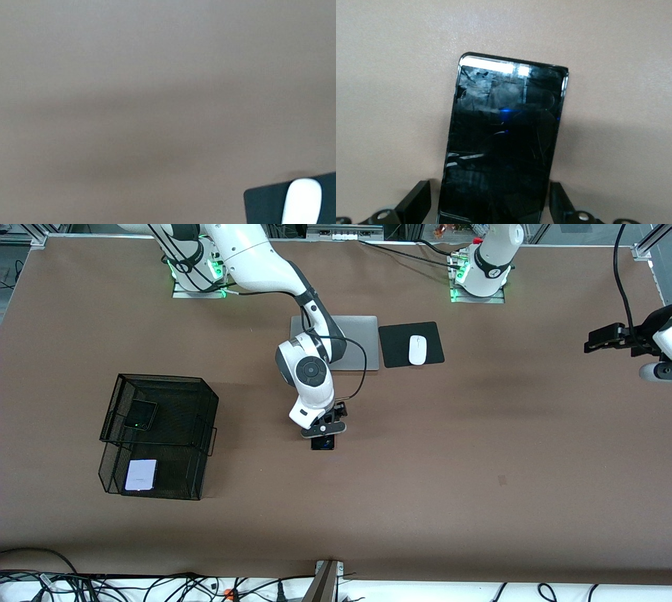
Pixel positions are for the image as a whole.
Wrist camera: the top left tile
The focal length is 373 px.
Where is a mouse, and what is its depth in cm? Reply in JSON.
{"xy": [302, 207], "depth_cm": 62.0}
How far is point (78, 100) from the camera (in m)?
0.571
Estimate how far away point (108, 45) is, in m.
0.544
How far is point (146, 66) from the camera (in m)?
0.556
